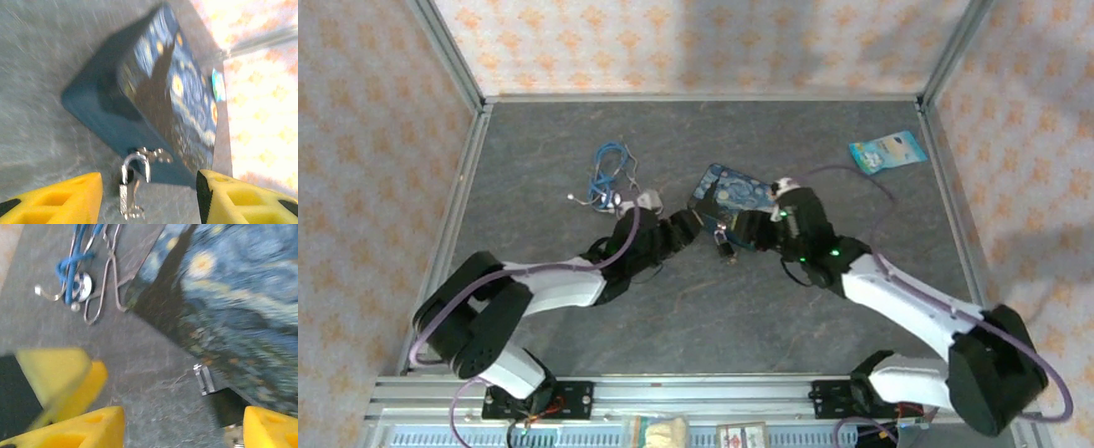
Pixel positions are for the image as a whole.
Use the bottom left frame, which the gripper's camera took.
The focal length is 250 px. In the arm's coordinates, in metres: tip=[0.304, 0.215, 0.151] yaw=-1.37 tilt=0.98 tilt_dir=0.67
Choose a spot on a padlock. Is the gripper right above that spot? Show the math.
Padlock: pixel (225, 406)
Spot straight below the gripper: (244, 420)
Gap right in the picture ≈ -0.034 m
Gap up in the picture ≈ 0.011 m
Picture right, in the arm's axes = (cos(yaw), sin(yaw)) = (cos(-1.37), sin(-1.37)) = (0.199, -0.980)
Picture up, in the arm's axes = (-sin(yaw), cos(yaw)) = (0.980, 0.199)
Move = gap right * picture right + gap up * picture up = -0.034 * (0.199, -0.980) + 0.011 * (0.980, 0.199) = (0.004, 0.036) m
New position = tip + move = (0.304, 0.215) + (0.004, 0.036) = (0.308, 0.251) m
Length of the move = sqrt(0.004^2 + 0.036^2) = 0.036 m
Lined up (within 0.02 m)? 0.036 >= 0.02, so no
